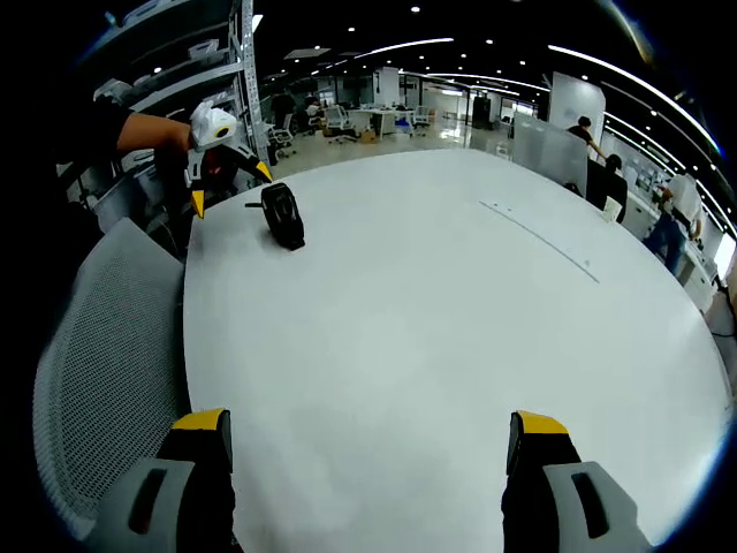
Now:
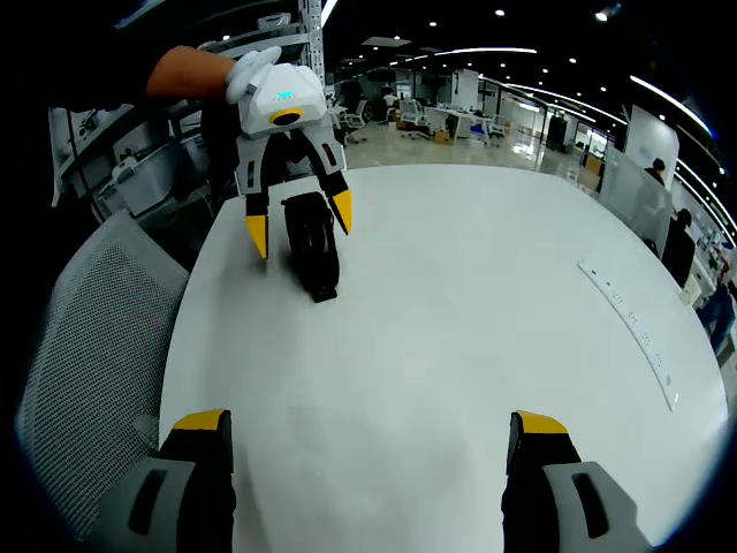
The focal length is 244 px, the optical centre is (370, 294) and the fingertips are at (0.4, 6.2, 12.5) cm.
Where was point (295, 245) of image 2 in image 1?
[273, 218]
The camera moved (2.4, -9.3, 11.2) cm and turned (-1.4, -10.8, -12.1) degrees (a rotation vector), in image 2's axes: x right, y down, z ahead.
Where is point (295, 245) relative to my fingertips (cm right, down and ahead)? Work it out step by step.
Same point in image 1: (273, 218)
Lens distortion: too large to triangulate
Depth ≈ 23.0 cm
Right of the camera ≈ -7.5 cm
Down from the camera ≈ -4.8 cm
From the fingertips = (right, down, depth) − fingertips = (-7.5, -4.8, 23.0) − (0.4, 6.2, 12.5) = (-7.9, -11.0, 10.5) cm
Would closing now pinch that exact spot? no
